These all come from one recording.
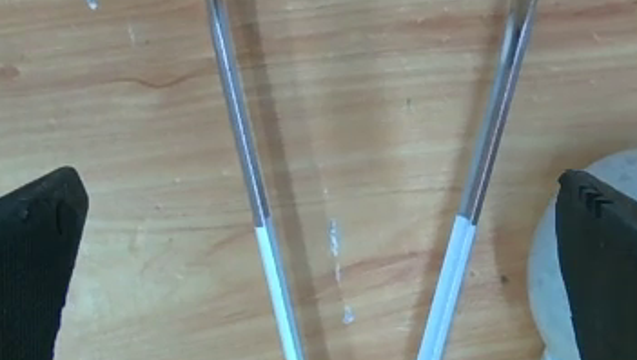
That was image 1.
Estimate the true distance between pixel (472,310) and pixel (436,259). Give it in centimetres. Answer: 2.6
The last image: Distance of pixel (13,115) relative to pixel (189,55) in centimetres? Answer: 7.2
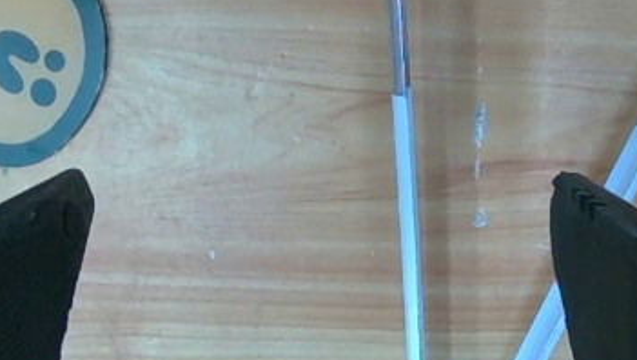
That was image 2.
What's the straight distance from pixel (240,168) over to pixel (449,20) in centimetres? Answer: 8.8
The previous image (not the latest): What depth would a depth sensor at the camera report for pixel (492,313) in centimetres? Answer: 32.1
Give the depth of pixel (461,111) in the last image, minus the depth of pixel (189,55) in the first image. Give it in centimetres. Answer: -4.8
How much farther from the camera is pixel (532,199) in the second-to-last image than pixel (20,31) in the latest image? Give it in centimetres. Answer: 4.3
